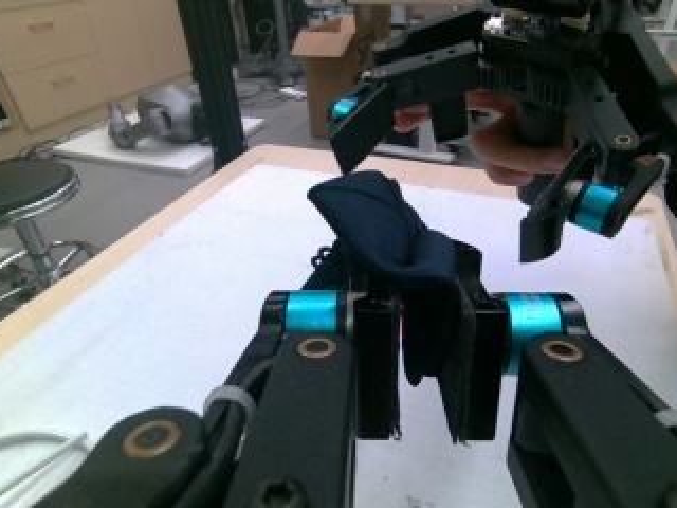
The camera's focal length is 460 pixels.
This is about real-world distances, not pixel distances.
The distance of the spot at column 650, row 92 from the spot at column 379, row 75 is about 108 mm.
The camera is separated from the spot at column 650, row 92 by 159 mm.
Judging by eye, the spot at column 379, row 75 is 205 mm from the camera.
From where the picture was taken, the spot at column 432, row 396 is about 316 mm away.
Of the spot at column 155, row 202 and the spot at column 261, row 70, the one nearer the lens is the spot at column 155, row 202.
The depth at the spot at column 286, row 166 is 694 mm.
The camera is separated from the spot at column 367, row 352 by 86 mm.
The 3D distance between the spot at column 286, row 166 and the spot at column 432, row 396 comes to 465 mm.
